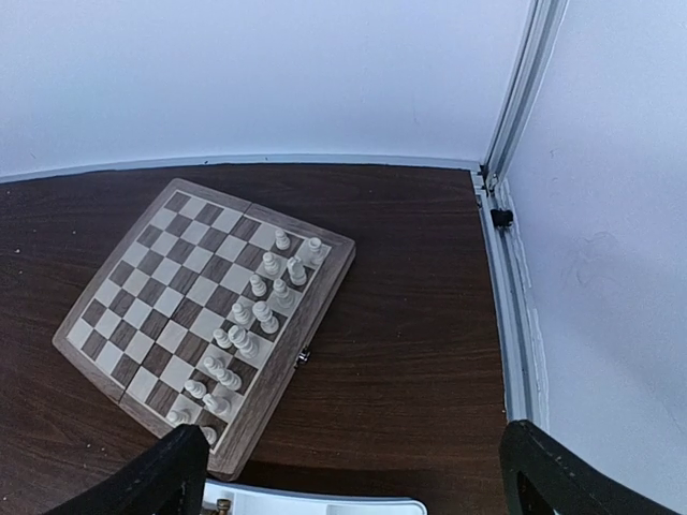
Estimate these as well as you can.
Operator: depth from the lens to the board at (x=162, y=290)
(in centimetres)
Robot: Maybe 37.9 cm.
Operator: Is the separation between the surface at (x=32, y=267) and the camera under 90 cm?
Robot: yes
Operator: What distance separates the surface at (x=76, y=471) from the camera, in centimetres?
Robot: Close to 27.9 cm.
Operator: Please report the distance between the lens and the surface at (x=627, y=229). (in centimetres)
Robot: About 24.7 cm from the camera.
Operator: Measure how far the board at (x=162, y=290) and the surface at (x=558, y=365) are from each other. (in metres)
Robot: Roughly 0.452 m in a straight line.
